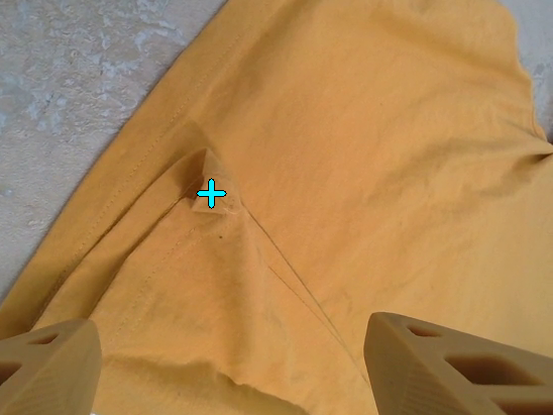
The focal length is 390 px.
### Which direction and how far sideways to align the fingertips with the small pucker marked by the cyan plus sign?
left 0.8 centimeters

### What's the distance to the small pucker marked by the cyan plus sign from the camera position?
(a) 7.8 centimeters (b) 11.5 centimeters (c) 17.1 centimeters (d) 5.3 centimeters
(c) 17.1 centimeters

